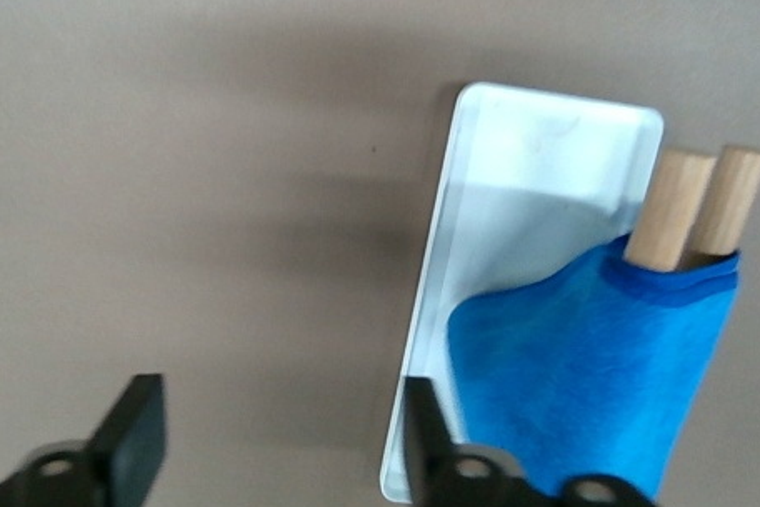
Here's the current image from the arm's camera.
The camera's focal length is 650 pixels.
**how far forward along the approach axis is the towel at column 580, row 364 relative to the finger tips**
Moving straight along its axis, the tool tip reaches the level of the towel at column 580, row 364 after 5.7 cm.

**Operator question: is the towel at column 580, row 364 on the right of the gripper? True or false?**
true

